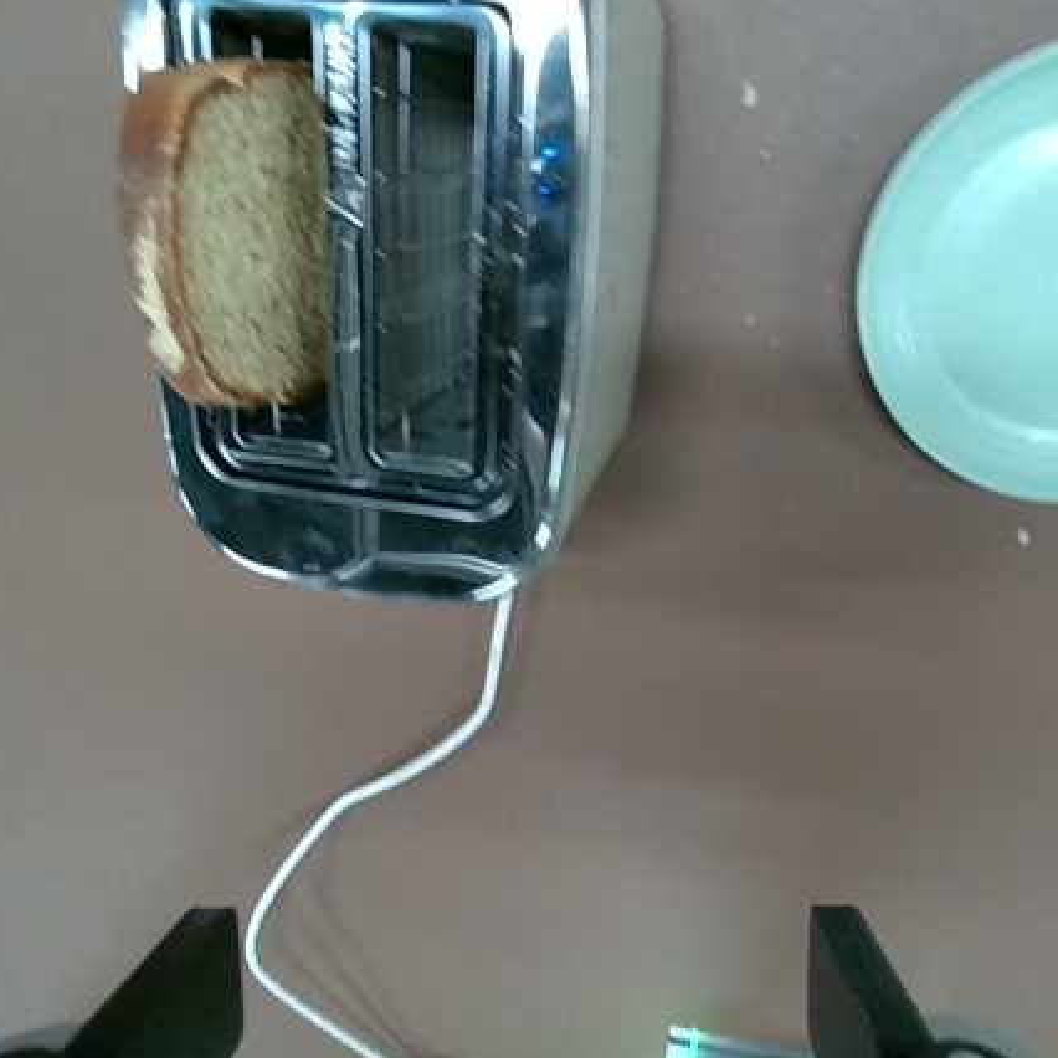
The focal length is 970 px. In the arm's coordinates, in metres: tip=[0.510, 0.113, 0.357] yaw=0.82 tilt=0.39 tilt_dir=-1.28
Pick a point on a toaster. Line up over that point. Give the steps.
Toaster: pixel (490, 90)
Going straight down, the gripper lands at: (711, 390)
Offset right in the picture ≈ -0.054 m
Offset up in the picture ≈ 0.136 m
Picture right, in the arm's axes = (cos(yaw), sin(yaw)) = (cos(0.82), sin(0.82)) = (0.682, 0.731)
Picture up, in the arm's axes = (-sin(yaw), cos(yaw)) = (-0.731, 0.682)
Move = offset right × picture right + offset up × picture up = -0.054 × (0.682, 0.731) + 0.136 × (-0.731, 0.682) = (-0.136, 0.053) m
Target = tip + move = (0.510, 0.113) + (-0.136, 0.053) = (0.374, 0.166) m
Length of the move = √((-0.136)² + 0.053²) = 0.146 m
Lined up already (within 0.02 m)? 0.146 ≥ 0.02, so no
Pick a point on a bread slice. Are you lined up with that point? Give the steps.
Bread slice: pixel (224, 140)
Going straight down, the gripper lands at: (711, 390)
Offset right in the picture ≈ -0.129 m
Offset up in the picture ≈ 0.124 m
Picture right, in the arm's axes = (cos(yaw), sin(yaw)) = (cos(0.82), sin(0.82)) = (0.682, 0.731)
Picture up, in the arm's axes = (-sin(yaw), cos(yaw)) = (-0.731, 0.682)
Move = offset right × picture right + offset up × picture up = -0.129 × (0.682, 0.731) + 0.124 × (-0.731, 0.682) = (-0.179, -0.010) m
Target = tip + move = (0.510, 0.113) + (-0.179, -0.010) = (0.331, 0.103) m
Length of the move = √((-0.179)² + (-0.010)²) = 0.179 m
Lined up (within 0.02 m)? 0.179 ≥ 0.02, so no
